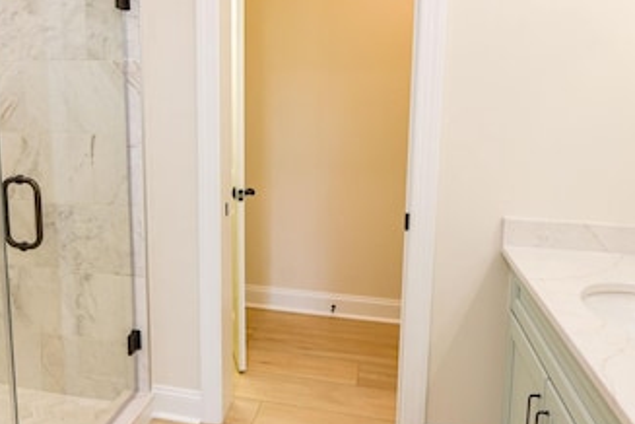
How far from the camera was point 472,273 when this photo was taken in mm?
1922

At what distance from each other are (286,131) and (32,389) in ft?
6.36

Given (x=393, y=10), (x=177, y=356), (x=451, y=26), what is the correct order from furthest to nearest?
(x=393, y=10)
(x=177, y=356)
(x=451, y=26)

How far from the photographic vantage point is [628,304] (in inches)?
61.4

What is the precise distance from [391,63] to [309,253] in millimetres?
1345

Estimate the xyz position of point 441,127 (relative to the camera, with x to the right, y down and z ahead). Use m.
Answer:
(0.45, -0.33, 1.78)

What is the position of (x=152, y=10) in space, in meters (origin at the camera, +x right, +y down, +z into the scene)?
(-0.69, -0.84, 1.77)

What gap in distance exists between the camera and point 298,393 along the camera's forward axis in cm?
245

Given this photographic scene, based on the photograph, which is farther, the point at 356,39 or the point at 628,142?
the point at 356,39

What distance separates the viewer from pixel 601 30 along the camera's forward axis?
166cm

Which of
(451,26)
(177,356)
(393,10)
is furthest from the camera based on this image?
(393,10)

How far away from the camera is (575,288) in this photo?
4.94 ft

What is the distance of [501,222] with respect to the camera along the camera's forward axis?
6.09ft

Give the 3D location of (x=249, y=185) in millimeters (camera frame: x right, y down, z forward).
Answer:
(-495, -204, 3196)

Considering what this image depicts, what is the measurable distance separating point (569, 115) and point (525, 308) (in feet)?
2.28

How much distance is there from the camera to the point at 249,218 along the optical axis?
128 inches

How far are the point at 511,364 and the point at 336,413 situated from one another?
88 cm

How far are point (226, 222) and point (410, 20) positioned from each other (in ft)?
5.60

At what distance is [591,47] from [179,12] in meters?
1.53

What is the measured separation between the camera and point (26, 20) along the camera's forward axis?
66.3 inches

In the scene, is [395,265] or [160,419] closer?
[160,419]

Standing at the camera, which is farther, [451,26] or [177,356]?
[177,356]

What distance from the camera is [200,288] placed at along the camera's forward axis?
2048mm
